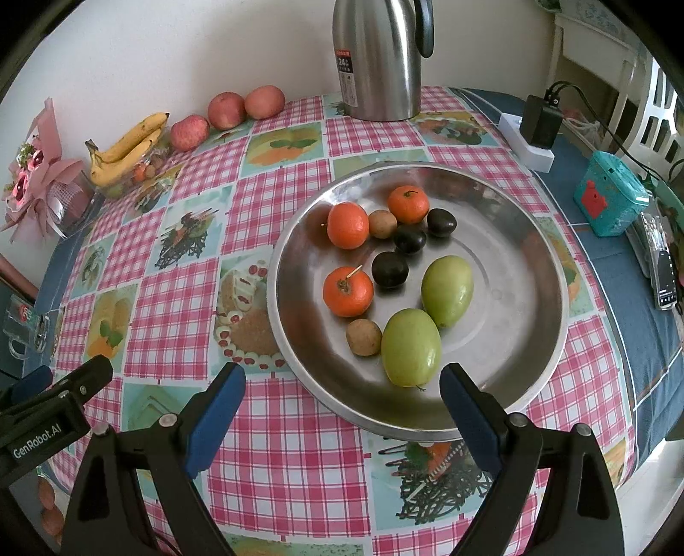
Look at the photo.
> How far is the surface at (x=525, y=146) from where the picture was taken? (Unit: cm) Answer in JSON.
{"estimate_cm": 23.4}
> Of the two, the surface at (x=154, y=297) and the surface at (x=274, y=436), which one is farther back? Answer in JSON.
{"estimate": "surface at (x=154, y=297)"}
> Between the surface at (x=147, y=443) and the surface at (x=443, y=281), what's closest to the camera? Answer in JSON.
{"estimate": "surface at (x=147, y=443)"}
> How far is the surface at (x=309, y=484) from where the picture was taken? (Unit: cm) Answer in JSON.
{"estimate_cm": 14.2}
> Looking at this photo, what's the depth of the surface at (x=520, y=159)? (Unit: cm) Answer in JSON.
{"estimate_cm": 25.5}
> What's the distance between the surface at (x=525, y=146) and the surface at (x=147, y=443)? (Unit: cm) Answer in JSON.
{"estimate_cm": 41.8}
